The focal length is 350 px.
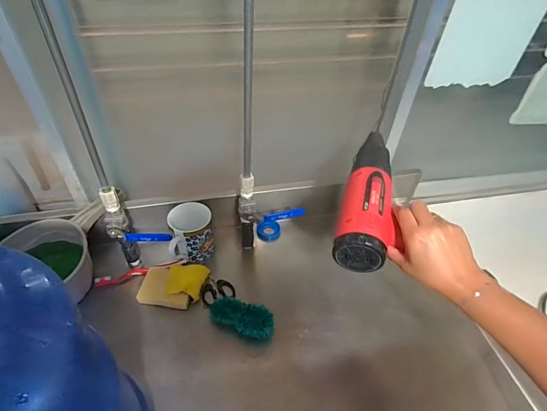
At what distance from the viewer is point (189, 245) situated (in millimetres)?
725

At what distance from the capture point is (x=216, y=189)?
985 mm

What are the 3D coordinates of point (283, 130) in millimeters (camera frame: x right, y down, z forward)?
(24, -196, 959)

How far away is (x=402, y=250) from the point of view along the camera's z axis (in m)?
0.489

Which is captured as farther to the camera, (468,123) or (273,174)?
(468,123)

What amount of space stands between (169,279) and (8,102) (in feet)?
1.425

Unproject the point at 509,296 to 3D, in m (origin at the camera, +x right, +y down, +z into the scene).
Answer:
(0.273, 0.106, 0.406)

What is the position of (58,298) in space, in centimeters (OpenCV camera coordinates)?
(-19.0, 8.3, 30.2)

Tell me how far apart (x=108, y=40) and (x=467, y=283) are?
835 millimetres

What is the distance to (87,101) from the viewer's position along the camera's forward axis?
69.7 cm

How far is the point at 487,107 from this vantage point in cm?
117.8

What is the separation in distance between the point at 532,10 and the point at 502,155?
1.976ft

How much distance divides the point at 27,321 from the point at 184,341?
413 mm

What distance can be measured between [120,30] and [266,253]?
1.931 feet

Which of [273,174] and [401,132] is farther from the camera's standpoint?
[273,174]

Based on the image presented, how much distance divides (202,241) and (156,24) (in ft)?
1.643

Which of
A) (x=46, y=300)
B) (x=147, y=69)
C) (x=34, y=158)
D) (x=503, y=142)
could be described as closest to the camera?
(x=46, y=300)

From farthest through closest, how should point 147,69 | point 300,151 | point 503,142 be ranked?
point 503,142 → point 300,151 → point 147,69

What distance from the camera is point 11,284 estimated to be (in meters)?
0.283

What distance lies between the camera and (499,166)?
48.03 inches

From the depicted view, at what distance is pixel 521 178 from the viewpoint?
46.62 inches

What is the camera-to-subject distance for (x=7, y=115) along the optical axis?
2.193 ft
